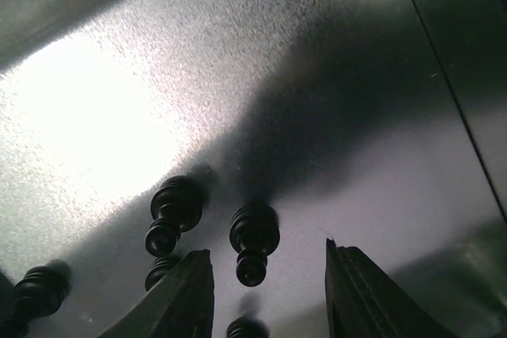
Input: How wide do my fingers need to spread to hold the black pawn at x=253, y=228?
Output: Around 1.4 cm across.
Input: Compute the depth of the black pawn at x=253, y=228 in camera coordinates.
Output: Looks like 11.4 cm.
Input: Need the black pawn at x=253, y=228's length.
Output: Approximately 2.6 cm.
